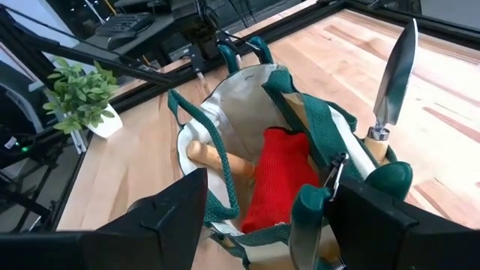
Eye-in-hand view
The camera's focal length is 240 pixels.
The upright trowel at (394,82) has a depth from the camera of 167 millimeters.
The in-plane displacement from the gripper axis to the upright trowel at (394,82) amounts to 93 millimeters to the right and 31 millimeters up.
